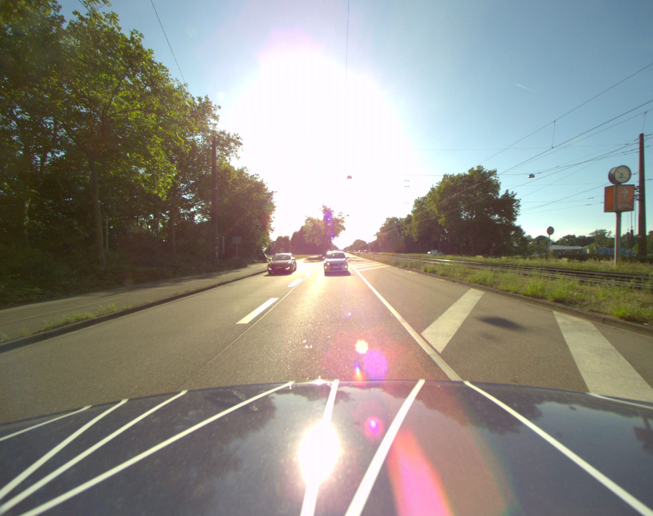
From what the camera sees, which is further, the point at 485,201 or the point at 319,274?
the point at 485,201

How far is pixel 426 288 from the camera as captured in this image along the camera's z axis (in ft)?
30.5

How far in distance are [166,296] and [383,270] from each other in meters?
12.5

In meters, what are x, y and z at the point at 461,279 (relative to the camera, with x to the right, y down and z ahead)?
(5.48, 0.88, 9.96)

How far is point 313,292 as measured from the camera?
33.9ft

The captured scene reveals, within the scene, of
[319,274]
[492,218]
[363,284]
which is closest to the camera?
[363,284]

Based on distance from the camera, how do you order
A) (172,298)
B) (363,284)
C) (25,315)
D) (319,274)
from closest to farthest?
(25,315), (172,298), (363,284), (319,274)

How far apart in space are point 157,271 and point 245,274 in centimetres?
536

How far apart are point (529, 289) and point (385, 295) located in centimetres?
390

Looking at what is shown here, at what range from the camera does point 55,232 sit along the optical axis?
18548 millimetres

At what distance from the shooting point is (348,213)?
5010 centimetres

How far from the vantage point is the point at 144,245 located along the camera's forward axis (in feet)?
74.8

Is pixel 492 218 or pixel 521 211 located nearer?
pixel 521 211

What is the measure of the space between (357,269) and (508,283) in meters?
11.7

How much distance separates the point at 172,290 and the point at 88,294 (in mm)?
2669

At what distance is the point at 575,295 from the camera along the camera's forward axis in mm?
5431

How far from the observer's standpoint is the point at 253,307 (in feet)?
26.2

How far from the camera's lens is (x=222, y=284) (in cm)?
1305

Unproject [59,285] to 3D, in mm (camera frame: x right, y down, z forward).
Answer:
(-9557, 984, 9530)

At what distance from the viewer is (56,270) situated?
10.1 m

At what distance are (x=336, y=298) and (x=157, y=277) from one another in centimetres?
1075

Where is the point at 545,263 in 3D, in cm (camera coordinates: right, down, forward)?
(1429, 38, 1583)

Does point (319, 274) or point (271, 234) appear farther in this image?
point (271, 234)
